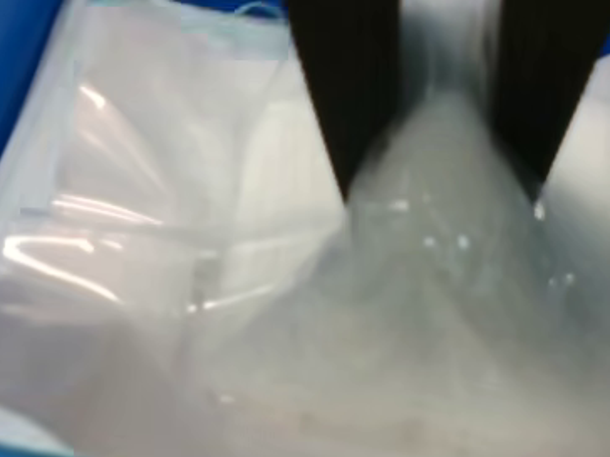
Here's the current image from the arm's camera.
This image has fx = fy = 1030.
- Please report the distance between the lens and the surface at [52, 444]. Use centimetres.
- 29.7 centimetres
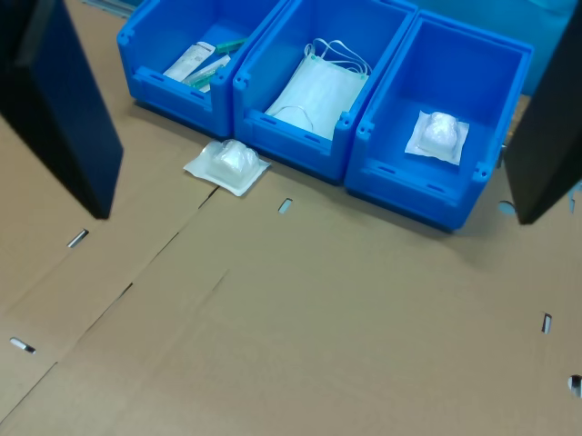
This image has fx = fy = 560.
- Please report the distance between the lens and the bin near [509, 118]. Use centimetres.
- 63.3 centimetres
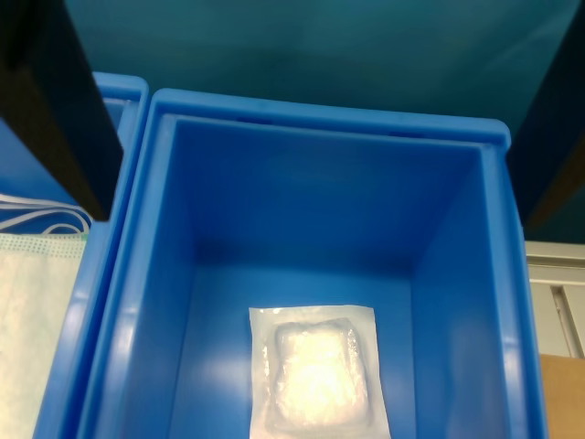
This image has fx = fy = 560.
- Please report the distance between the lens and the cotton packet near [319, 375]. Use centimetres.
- 27.6 centimetres
